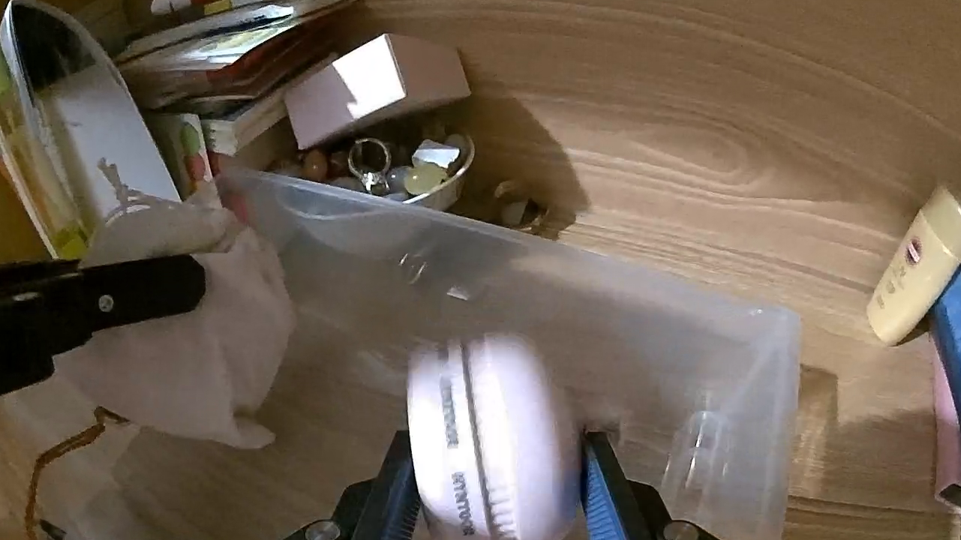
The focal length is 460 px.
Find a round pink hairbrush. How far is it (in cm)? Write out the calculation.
Pixel: (497, 389)
Endpoints: (413, 460), (579, 438)
Size in pixels = sqrt((579 - 413)^2 + (460 - 438)^2) = 167 px
Real size: about 3.8 cm
Distance from the camera = focal length * real size / size in pixels = 460 * 3.8 / 167 = 10.5 cm
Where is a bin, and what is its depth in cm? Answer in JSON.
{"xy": [580, 262], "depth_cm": 14.2}
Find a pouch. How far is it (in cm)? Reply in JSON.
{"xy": [205, 314], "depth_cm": 13.4}
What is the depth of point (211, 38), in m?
0.165
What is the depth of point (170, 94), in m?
0.162
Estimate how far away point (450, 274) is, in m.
0.192
